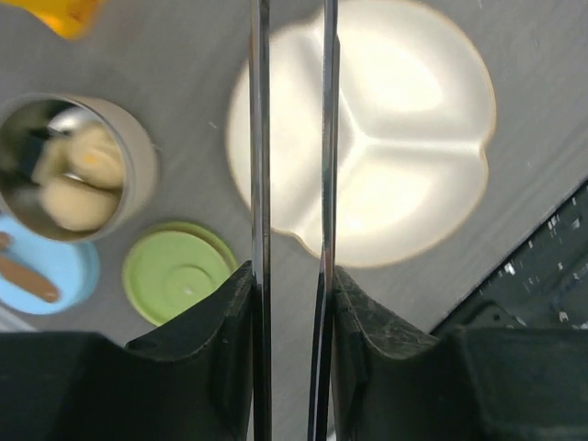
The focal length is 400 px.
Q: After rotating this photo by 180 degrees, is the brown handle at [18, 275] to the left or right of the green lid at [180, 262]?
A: right
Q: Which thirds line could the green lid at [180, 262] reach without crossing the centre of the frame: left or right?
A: left
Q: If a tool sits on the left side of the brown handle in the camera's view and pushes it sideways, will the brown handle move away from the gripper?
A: no
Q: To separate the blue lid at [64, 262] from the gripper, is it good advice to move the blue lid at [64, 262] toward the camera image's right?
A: no
